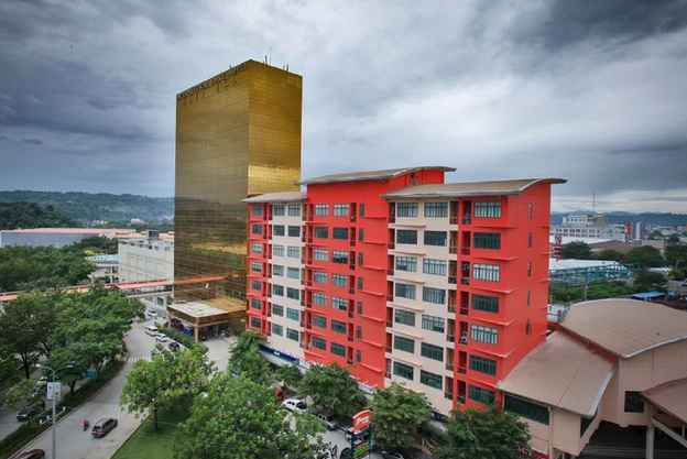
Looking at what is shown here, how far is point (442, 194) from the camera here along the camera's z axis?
1050 inches

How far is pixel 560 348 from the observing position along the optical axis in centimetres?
2912

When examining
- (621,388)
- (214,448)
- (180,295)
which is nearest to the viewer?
(214,448)

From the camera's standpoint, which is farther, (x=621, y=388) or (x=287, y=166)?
(x=287, y=166)

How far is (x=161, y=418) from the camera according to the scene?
29003 millimetres

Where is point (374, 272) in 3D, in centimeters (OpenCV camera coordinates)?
(244, 341, 3116)

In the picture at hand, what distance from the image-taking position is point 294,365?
112 ft

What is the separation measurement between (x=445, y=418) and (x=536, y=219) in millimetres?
15071

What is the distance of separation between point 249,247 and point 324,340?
14.8 metres

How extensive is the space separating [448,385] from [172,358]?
20179 millimetres

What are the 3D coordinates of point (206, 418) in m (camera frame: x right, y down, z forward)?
(-8.07, 11.10, 22.31)

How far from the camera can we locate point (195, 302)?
5400 cm

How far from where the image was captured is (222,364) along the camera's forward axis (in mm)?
40728

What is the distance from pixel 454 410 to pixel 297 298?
18.4 metres

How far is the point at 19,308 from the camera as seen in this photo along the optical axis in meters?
33.1

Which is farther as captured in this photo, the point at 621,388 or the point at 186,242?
the point at 186,242

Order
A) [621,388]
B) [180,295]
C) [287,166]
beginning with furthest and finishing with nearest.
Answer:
1. [180,295]
2. [287,166]
3. [621,388]

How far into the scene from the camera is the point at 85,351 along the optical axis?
31376 millimetres

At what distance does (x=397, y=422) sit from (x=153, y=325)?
4317 centimetres

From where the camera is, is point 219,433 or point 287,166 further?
point 287,166

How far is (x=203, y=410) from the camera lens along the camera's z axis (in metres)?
22.2

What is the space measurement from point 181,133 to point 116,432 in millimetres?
43031

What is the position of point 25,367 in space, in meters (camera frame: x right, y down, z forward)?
(-28.84, 12.49, 33.42)
